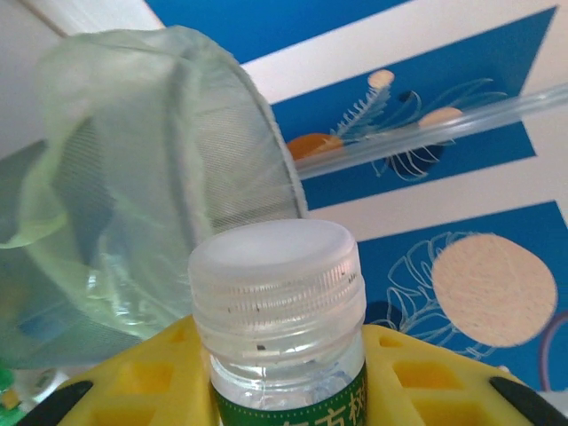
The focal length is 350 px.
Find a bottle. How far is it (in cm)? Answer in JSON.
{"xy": [279, 286], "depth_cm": 7.2}
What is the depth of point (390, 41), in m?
0.618
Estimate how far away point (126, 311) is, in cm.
20.3
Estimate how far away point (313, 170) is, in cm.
96.3
